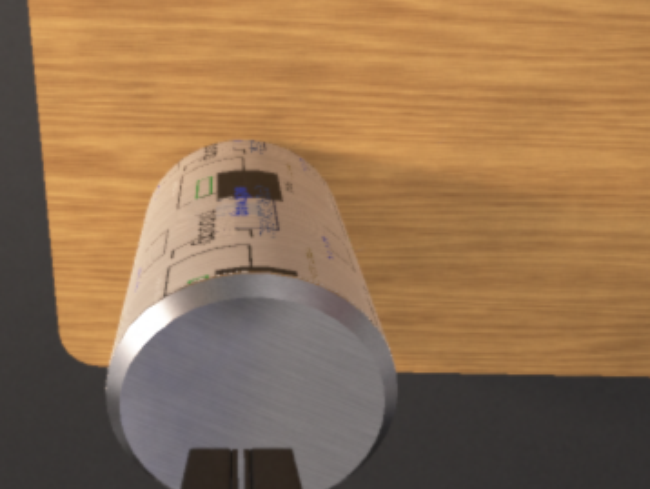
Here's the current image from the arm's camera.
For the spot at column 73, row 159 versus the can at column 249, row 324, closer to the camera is the can at column 249, row 324.
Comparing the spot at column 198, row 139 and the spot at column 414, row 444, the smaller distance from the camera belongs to the spot at column 198, row 139.
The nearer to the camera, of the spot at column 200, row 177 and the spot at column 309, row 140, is the spot at column 200, row 177.
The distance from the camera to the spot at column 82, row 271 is 27 centimeters.
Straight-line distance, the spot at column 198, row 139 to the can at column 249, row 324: 11 centimeters.
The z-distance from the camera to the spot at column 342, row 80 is 25 centimeters.
